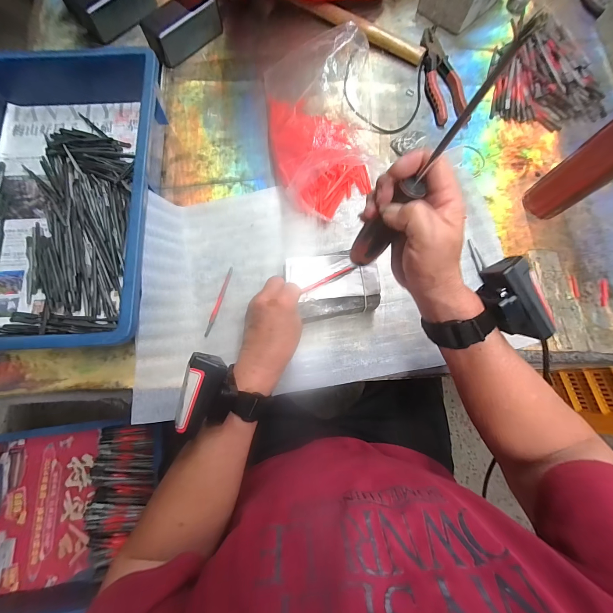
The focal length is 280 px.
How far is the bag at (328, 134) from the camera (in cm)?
42.2
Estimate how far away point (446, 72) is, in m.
0.487
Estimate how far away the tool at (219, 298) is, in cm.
40.1
